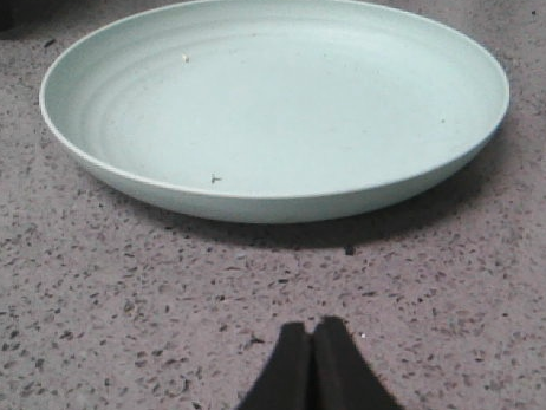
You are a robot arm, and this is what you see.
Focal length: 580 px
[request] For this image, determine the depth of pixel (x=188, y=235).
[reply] The depth is 21 cm.
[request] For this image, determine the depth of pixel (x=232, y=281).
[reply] The depth is 19 cm.
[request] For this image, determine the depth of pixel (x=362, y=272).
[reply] The depth is 19 cm.
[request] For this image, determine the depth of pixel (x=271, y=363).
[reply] The depth is 9 cm.
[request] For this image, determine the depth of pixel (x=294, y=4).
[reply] The depth is 34 cm.
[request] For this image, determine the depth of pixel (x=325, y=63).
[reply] The depth is 32 cm.
